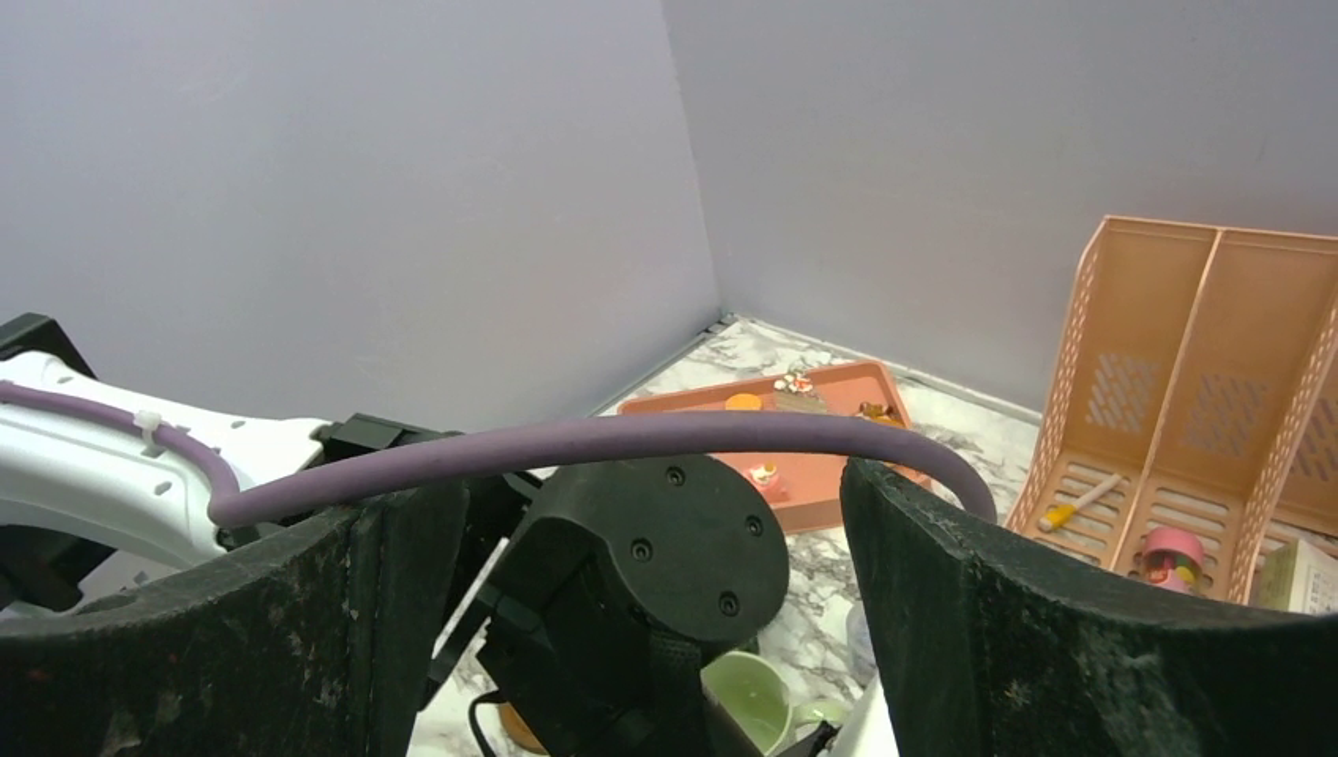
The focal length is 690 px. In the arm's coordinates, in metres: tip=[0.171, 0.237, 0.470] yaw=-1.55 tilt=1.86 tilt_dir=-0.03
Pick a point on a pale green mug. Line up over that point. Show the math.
Pale green mug: at (740, 678)
Going straight down, the gripper lands at: (679, 590)
Offset right in the picture ≈ -0.010 m (as if seen from straight overhead; perspective puts the point's pixel right of the landing spot)
Offset up in the picture ≈ 0.199 m (as if seen from straight overhead; perspective puts the point's pixel below the landing spot)
Picture right, in the arm's axes = (cos(yaw), sin(yaw)) = (cos(-1.55), sin(-1.55)) = (0.021, -1.000)
Picture up, in the arm's axes = (-sin(yaw), cos(yaw)) = (1.000, 0.021)
Move = offset right · picture right + offset up · picture up = -0.010 · (0.021, -1.000) + 0.199 · (1.000, 0.021) = (0.199, 0.014) m
Goal = tip + move = (0.171, 0.237) + (0.199, 0.014) = (0.370, 0.251) m
Length of the move = √(0.199² + 0.014²) = 0.199 m
Lined up already (within 0.02 m)? 0.199 ≥ 0.02, so no
